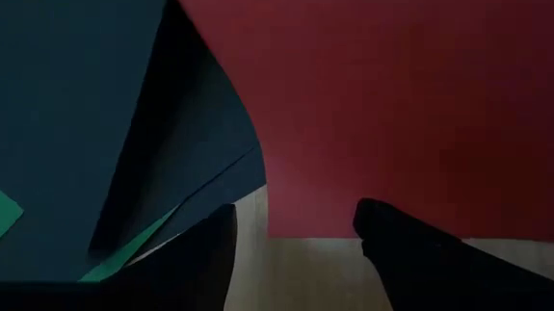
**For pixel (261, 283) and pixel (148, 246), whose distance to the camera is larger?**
pixel (148, 246)

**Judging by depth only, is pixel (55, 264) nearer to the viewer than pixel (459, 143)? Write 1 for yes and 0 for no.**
0

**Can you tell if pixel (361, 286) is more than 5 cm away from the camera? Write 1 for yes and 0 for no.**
1

